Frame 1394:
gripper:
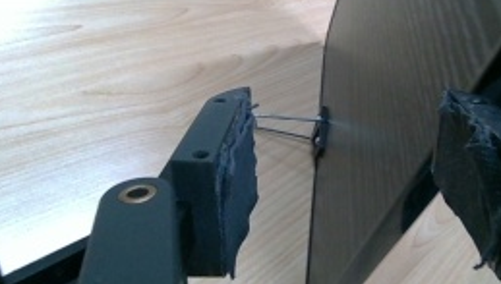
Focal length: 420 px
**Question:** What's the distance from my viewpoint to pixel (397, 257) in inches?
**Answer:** Looks like 13.1 in.

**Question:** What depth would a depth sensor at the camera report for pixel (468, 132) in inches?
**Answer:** Pixel (468, 132) sits about 3.3 in away.

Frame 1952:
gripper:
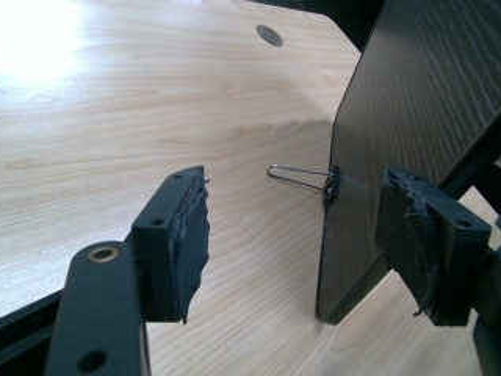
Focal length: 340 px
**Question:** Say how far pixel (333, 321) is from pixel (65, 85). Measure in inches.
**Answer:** Somewhere around 11.4 in.

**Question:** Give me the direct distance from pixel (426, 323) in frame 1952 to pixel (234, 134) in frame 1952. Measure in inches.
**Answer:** Around 10.9 in, point to point.

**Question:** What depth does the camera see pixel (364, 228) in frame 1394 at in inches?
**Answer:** 7.2 in.

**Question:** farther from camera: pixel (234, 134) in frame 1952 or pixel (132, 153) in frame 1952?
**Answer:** It's pixel (234, 134) in frame 1952.

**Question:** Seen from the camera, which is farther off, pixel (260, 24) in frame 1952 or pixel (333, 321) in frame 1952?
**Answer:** Looks like pixel (260, 24) in frame 1952.

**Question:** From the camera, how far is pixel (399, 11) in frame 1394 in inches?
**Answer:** The depth is 7.4 in.

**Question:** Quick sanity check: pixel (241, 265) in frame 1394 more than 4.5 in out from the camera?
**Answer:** yes

